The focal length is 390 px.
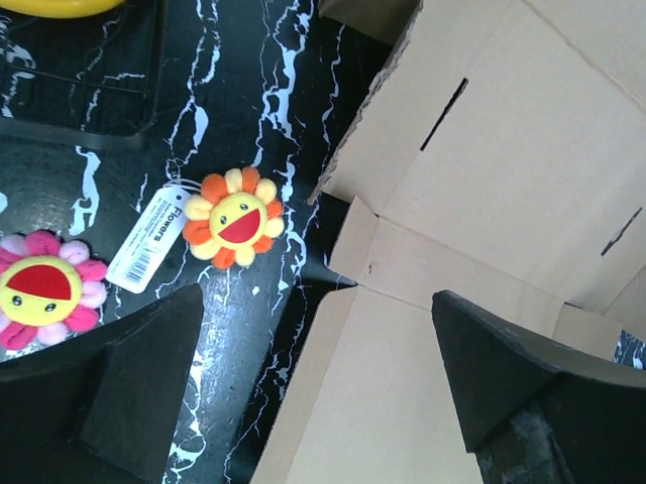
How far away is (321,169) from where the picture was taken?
0.301 metres

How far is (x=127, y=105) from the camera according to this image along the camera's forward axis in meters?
0.244

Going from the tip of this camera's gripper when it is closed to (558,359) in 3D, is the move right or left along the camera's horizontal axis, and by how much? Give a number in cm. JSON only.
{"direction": "right", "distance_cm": 5.0}

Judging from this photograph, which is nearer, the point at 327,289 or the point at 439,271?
the point at 327,289

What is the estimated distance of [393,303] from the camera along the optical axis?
34.0 cm

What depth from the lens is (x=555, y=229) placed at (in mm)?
388

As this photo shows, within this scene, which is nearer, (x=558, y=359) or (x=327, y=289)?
(x=558, y=359)

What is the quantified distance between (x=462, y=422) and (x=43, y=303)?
22.7 cm

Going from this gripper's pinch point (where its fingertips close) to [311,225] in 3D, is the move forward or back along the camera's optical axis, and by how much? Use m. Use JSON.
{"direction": "forward", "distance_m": 0.153}

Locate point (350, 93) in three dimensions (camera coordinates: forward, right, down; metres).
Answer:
(0.303, 0.020, -0.118)

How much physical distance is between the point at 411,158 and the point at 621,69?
19.7 cm

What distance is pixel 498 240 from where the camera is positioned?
379 millimetres

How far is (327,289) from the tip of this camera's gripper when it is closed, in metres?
0.166

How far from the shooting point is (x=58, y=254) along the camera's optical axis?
0.230 meters

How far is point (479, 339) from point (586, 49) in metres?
0.324

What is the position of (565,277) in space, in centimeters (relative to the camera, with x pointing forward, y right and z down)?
(42.4, 26.2, 3.5)

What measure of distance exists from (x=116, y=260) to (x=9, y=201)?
0.066 m

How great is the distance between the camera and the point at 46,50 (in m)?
0.225

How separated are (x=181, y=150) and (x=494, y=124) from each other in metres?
0.238

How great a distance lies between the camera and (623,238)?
1.342 feet

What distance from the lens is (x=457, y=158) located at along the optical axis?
12.66 inches

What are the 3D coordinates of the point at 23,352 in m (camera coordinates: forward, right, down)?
(0.220, -0.170, 0.060)

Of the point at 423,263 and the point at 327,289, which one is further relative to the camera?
the point at 423,263

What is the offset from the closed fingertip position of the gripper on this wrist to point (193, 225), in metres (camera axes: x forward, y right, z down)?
(0.100, -0.081, -0.032)

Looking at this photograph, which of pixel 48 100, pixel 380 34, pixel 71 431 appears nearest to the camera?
pixel 71 431

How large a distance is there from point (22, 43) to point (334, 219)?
0.220 m

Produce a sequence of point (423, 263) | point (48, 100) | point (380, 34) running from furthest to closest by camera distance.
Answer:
1. point (423, 263)
2. point (380, 34)
3. point (48, 100)
